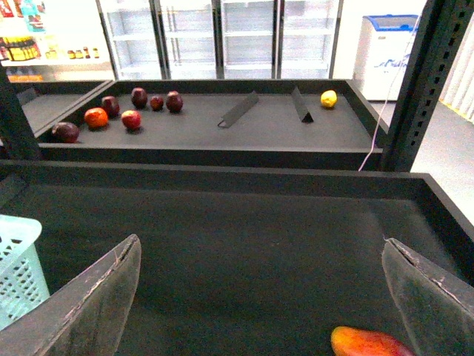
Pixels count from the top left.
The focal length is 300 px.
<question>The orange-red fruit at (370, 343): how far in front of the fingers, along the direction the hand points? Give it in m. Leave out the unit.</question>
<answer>0.179</answer>
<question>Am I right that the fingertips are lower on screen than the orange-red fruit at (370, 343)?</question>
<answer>no</answer>
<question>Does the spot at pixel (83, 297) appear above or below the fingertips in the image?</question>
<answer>below</answer>
